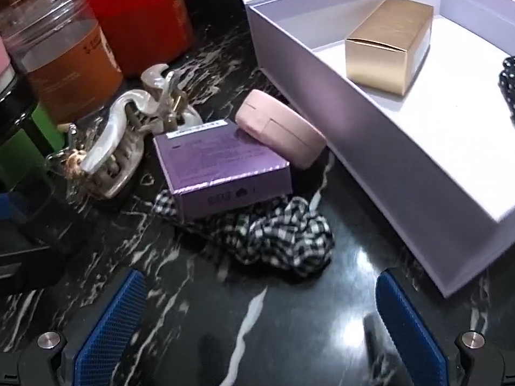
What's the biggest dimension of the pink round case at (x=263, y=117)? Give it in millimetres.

47mm

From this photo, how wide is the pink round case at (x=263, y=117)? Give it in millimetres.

21mm

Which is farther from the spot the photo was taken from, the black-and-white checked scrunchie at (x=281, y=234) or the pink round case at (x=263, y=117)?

the pink round case

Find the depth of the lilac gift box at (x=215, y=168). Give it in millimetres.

140mm

